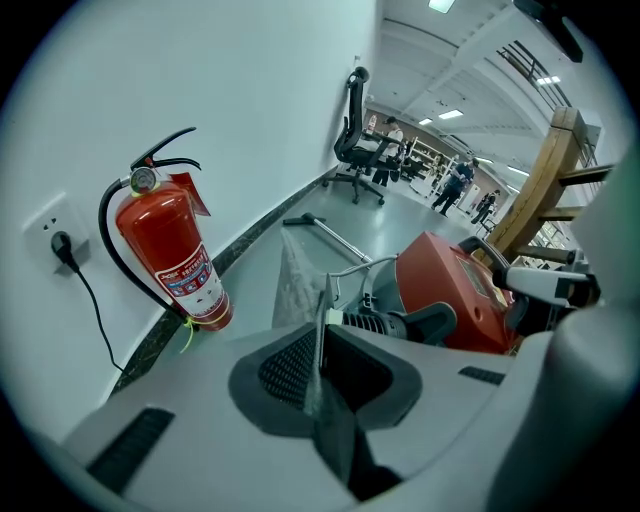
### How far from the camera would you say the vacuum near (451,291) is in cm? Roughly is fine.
11

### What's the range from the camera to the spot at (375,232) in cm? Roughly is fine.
106

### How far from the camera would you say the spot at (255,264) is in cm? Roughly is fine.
59

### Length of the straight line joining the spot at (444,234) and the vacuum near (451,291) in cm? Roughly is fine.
210

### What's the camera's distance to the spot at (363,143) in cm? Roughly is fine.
109

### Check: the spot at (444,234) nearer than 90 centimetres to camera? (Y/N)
N

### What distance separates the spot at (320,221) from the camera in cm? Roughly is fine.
89

